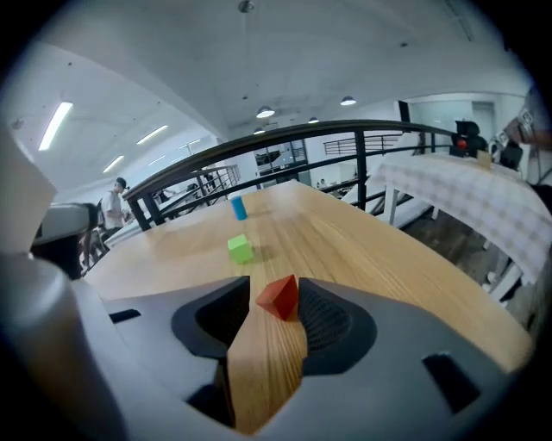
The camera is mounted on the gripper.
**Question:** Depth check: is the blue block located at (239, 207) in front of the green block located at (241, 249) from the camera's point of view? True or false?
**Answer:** false

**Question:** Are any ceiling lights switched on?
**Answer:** Yes, several are lit

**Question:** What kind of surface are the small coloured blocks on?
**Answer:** A light wooden tabletop

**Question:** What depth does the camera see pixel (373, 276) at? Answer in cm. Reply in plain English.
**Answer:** Roughly 11.2 centimeters.

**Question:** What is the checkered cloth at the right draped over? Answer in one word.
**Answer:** Table

